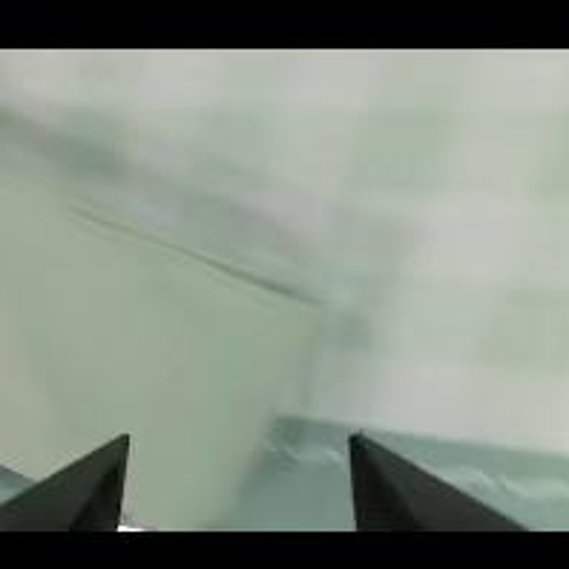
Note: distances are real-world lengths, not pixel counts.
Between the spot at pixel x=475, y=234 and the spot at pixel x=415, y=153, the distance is 4 centimeters.
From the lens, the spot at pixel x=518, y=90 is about 28 centimeters away.
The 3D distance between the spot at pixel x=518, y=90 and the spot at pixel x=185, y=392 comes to 21 centimeters.
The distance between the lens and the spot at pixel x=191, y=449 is 34 centimeters.
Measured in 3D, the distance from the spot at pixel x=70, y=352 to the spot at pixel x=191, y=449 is 8 centimeters.
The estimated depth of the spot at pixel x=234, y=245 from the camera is 33 centimeters.
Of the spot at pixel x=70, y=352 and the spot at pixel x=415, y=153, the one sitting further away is the spot at pixel x=70, y=352.
